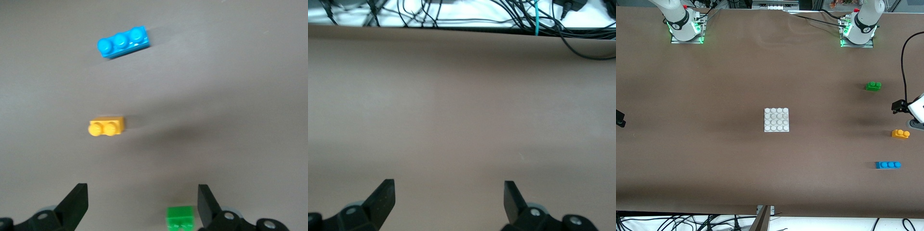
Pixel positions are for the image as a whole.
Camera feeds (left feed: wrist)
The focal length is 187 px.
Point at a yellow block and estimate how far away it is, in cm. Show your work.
Position in the image: (106, 127)
Edges: (88, 126), (124, 125)
Size in pixels = √((124 − 88)² + (126 − 125)²) = 36 px
Real size ≈ 8.0 cm
Depth = focal length × real size ÷ size in pixels = 187 × 8.0 ÷ 36 = 41.6 cm
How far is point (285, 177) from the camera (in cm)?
42.6
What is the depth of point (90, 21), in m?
0.384
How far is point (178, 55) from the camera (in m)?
0.386
